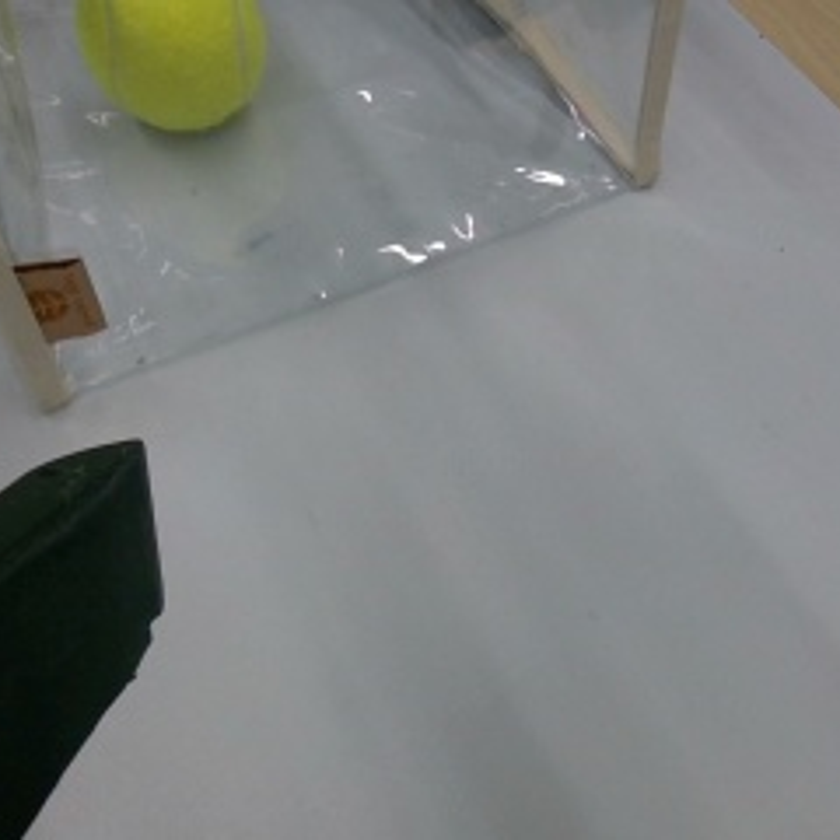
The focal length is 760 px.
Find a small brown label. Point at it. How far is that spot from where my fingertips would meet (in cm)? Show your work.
Where the fingertips would meet: at (520, 463), depth: about 11.2 cm
Small brown label: at (57, 302), depth: about 21.8 cm
Ahead = object depth - fingertip depth = 21.8 - 11.2 = 10.6 cm
Right of the fingertips: about -12.5 cm
Down from the fingertips: about -4.0 cm
Total distance = sqrt(ahead^2 + right^2 + down^2) = sqrt(10.6^2 + (-12.5)^2 + (-4.0)^2) = 16.9 cm
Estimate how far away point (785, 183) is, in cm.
32.7
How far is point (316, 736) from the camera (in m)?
0.21
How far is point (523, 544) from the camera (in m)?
0.24
